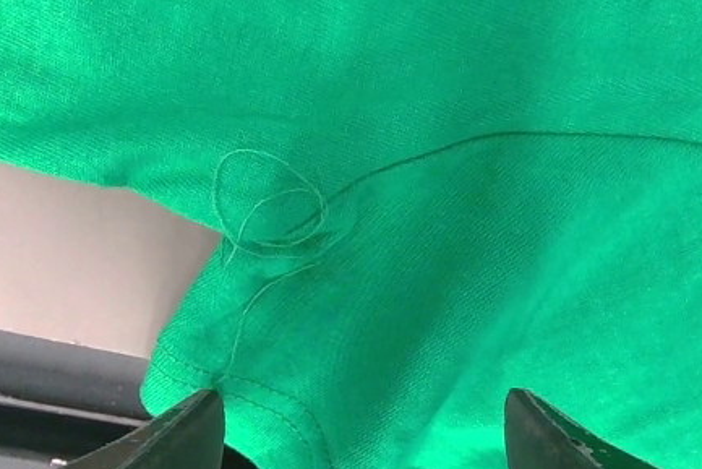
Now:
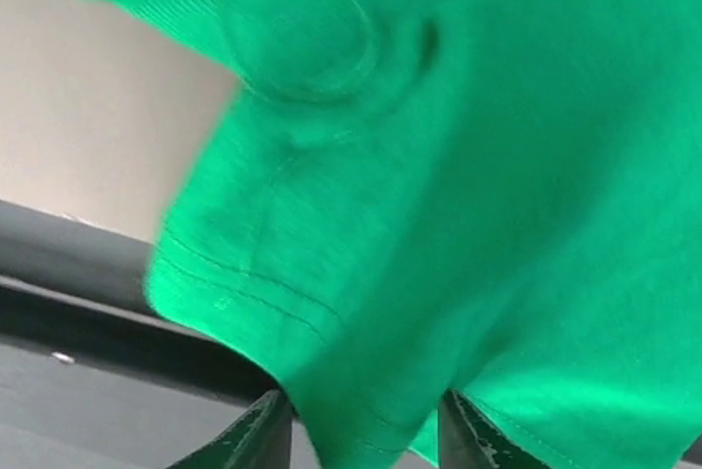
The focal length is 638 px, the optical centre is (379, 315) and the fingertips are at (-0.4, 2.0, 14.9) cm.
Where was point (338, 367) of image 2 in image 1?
[308, 447]
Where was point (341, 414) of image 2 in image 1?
out of view
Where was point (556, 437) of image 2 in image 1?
out of view
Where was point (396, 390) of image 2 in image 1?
[360, 464]
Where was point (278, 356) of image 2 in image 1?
[254, 442]
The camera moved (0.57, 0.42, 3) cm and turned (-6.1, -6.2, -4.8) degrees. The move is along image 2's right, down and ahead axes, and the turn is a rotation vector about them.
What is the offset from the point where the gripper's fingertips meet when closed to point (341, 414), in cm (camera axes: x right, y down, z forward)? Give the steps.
Match in image 1: out of view, so can't triangulate
Depth by eye ≈ 13.5 cm
Right of the camera = (x - centre x) * depth / focal length = (341 - 379) * 13.5 / 638 = -0.8 cm
Down from the camera = (y - centre y) * depth / focal length = (414 - 315) * 13.5 / 638 = 2.1 cm
Offset = (right, down, depth) - fingertips = (-0.8, 2.1, 13.5) - (-0.4, 2.0, 14.9) = (-0.4, 0.1, -1.4) cm
Between the fingers? maybe
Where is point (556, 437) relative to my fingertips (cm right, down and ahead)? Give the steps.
Match in image 1: out of view, so can't triangulate
Depth by eye ≈ 15.6 cm
Right of the camera = (x - centre x) * depth / focal length = (556 - 379) * 15.6 / 638 = 4.3 cm
Down from the camera = (y - centre y) * depth / focal length = (437 - 315) * 15.6 / 638 = 3.0 cm
Offset = (right, down, depth) - fingertips = (4.3, 3.0, 15.6) - (-0.4, 2.0, 14.9) = (4.7, 1.0, 0.7) cm
Between the fingers? maybe
